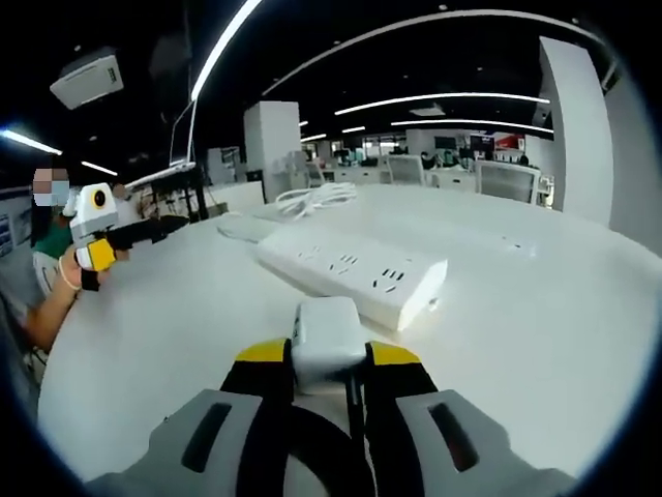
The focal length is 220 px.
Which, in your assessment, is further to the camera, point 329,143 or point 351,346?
point 329,143

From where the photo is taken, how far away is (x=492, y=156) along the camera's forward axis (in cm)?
353.6

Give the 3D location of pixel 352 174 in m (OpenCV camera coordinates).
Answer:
(0.309, -1.006, 2.865)

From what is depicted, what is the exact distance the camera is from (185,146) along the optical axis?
22.23 inches

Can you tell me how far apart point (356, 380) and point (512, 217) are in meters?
0.54

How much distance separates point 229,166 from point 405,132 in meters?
4.49

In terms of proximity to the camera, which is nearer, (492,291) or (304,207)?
(492,291)

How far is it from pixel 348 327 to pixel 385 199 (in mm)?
552

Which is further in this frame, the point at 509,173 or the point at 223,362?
the point at 509,173

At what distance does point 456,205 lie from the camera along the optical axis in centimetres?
50.7

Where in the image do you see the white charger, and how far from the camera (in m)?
[329, 341], 0.103 m

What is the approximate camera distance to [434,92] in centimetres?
328.8

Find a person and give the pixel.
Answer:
[47,274]

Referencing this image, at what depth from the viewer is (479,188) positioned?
1121 mm

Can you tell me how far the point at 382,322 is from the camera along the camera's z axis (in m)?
0.15

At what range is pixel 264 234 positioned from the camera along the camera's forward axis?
1.289 ft

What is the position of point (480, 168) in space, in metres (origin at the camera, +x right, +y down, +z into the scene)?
(0.942, -0.498, 1.061)

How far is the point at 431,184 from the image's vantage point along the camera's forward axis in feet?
6.93

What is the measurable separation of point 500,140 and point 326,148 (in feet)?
13.97
